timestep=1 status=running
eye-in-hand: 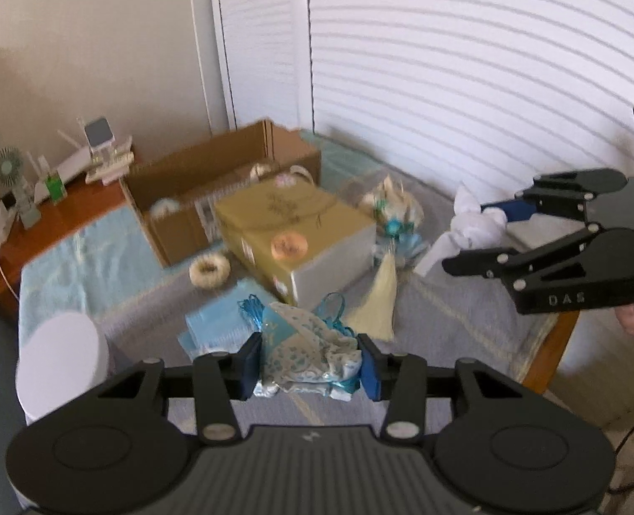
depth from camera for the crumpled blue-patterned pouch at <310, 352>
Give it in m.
around 0.126 m

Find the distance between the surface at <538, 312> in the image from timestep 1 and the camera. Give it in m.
around 0.132 m

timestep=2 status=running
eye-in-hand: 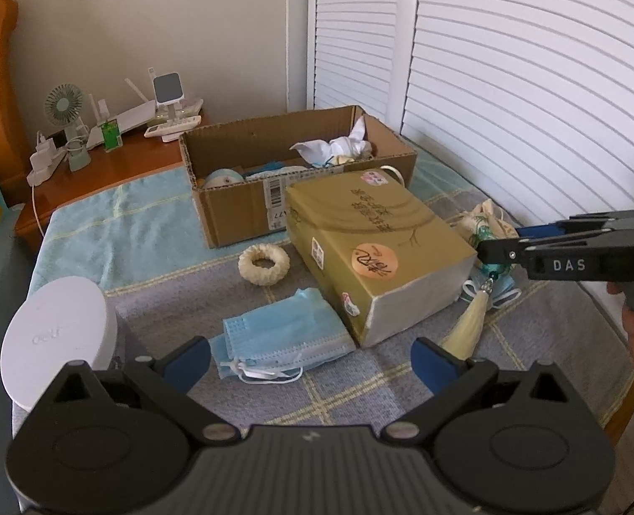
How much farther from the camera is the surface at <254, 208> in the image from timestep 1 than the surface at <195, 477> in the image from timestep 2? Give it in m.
0.244 m

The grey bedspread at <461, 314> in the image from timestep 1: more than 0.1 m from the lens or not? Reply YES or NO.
YES

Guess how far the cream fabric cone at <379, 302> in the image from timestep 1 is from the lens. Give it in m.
around 0.267 m

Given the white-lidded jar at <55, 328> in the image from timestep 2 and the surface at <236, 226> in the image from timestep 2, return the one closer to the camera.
the white-lidded jar at <55, 328> in the image from timestep 2

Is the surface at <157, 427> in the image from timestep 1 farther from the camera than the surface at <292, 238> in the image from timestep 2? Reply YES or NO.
NO

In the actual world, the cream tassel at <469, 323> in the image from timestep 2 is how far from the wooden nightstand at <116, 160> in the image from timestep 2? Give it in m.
around 0.698 m

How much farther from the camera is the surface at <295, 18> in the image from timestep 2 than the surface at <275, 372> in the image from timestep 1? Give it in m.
0.604 m

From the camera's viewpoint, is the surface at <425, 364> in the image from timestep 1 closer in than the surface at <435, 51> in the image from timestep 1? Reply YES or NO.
YES

